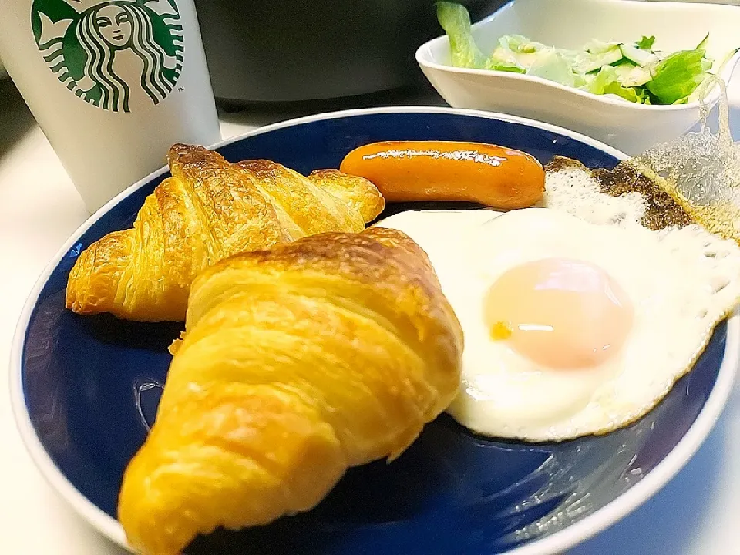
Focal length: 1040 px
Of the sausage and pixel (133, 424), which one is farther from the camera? sausage
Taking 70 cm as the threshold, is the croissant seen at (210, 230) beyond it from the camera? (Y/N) N.
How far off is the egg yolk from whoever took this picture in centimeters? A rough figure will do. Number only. 38
